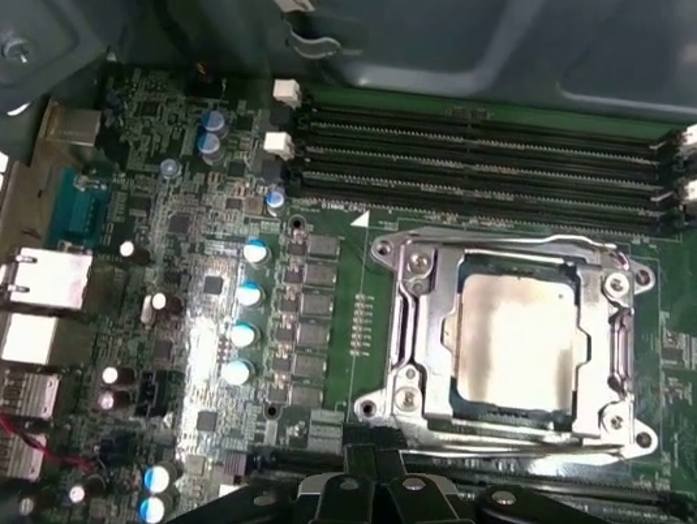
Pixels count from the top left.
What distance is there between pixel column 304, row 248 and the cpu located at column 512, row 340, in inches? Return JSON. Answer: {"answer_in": 3.1}
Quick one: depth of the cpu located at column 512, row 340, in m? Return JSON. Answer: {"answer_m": 0.178}
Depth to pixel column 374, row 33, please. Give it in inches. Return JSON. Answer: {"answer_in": 6.9}
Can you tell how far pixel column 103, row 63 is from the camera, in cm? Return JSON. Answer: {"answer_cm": 20.0}
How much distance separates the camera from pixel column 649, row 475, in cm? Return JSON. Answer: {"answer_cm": 17.8}
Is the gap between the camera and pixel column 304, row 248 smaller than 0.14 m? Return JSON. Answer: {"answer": false}
